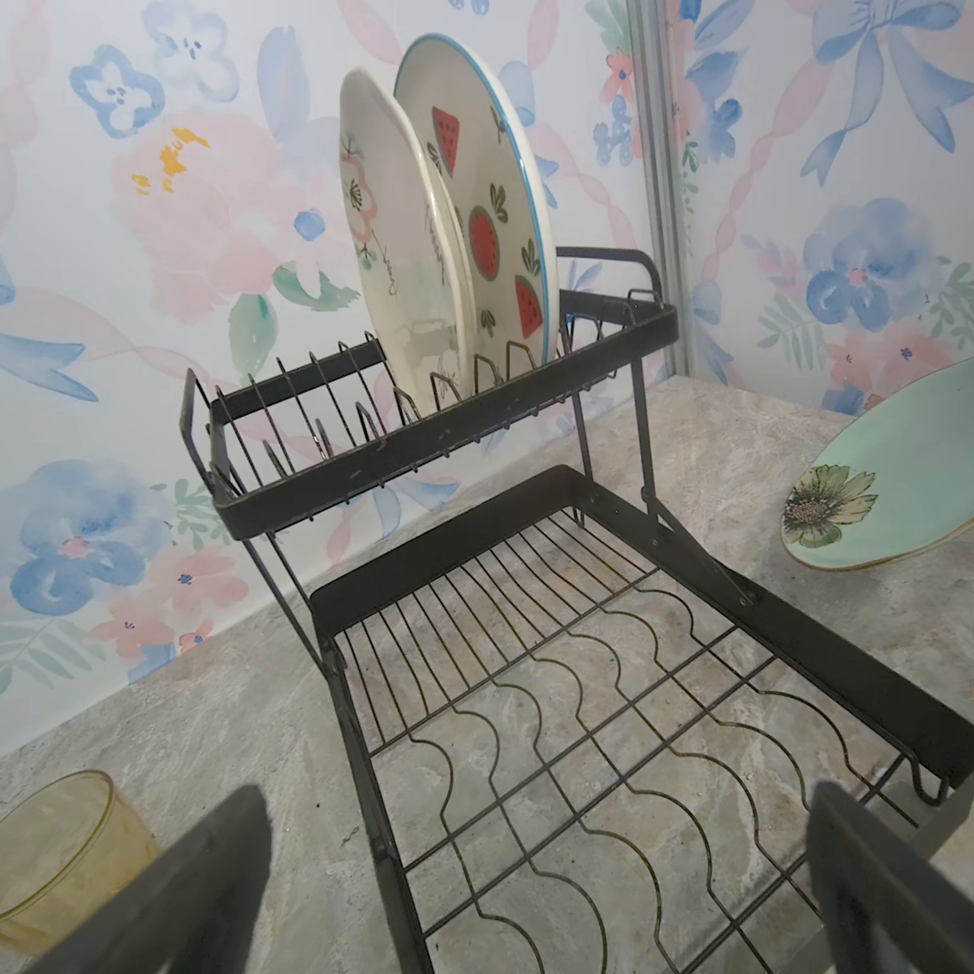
To center on the cream floral plate at [412, 282], the arm must translate left.
The fingertips would draw even with the cream floral plate at [412, 282] after a forward move of 32.9 centimetres.
